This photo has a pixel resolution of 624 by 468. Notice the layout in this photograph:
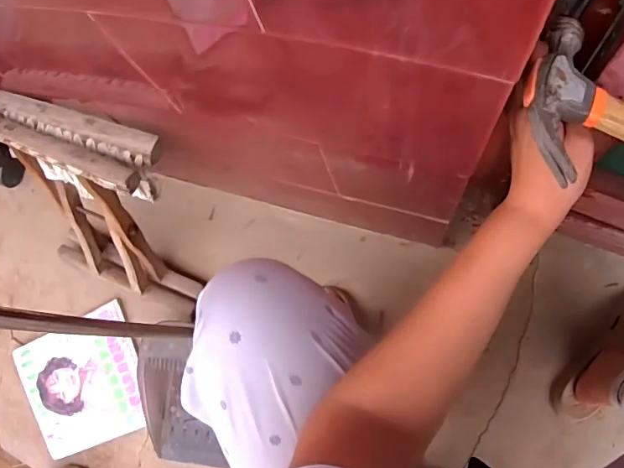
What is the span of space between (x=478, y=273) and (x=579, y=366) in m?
0.528

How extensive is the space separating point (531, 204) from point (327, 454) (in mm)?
240

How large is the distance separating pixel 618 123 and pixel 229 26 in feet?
2.075

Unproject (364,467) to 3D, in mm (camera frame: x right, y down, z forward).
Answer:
(32, 170, 347)

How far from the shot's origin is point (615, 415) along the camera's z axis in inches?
28.60

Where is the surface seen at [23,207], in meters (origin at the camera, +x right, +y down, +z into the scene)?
(-0.638, -0.050, 1.001)

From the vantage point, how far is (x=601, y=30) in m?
0.319

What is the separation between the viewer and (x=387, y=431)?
351mm

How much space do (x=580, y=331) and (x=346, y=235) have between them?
43.4cm

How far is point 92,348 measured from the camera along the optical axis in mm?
927

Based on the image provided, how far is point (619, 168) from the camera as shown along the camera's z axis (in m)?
0.494

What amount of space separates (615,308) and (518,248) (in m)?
0.541

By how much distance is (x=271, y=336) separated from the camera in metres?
0.383

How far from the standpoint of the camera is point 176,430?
0.856m

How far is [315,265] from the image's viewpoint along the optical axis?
2.871ft

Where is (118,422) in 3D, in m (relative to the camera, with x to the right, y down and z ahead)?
(-0.380, 0.352, 0.884)

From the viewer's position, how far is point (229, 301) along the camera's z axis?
1.287 ft
